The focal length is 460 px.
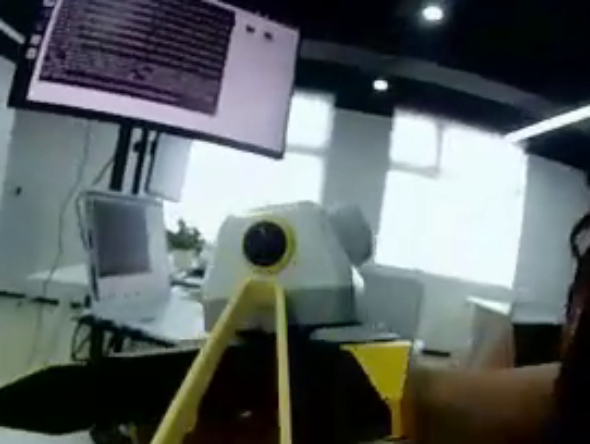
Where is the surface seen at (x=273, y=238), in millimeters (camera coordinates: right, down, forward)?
(-10, 8, 220)

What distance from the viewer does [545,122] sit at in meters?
3.891

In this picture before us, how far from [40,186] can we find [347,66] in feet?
10.891

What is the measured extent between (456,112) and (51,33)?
449.9 cm

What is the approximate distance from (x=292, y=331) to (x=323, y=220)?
5.9 cm

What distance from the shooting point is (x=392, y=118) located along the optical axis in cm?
463.9

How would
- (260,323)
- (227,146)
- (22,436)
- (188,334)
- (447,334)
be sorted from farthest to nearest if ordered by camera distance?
(447,334)
(227,146)
(188,334)
(22,436)
(260,323)

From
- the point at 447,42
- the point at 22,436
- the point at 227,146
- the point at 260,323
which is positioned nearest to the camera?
the point at 260,323

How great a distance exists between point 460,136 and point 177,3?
4.256 metres

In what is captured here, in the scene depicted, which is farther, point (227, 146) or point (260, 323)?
point (227, 146)

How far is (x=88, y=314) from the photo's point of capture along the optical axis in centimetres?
80.5

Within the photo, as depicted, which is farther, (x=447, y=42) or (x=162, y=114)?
(x=447, y=42)

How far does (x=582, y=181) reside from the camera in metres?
4.644

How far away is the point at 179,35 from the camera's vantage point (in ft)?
2.927

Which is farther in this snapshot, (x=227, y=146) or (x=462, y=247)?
(x=462, y=247)

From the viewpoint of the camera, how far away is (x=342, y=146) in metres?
4.606

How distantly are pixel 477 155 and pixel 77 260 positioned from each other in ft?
14.032

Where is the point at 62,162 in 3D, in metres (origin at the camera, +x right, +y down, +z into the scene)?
(-2.403, -0.714, 4.362)

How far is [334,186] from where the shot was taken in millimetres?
4568

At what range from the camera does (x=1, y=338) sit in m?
3.079

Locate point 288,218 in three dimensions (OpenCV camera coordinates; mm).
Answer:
(-3, -2, 226)

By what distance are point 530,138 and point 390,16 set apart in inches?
92.31

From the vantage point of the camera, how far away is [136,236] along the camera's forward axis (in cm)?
99.0
